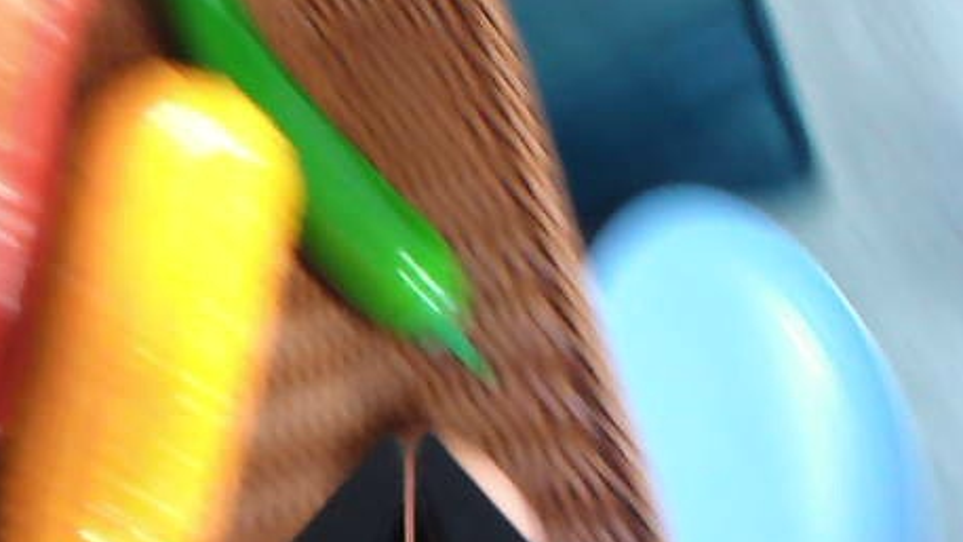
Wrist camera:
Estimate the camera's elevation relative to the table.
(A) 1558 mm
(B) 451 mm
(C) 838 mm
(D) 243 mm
D
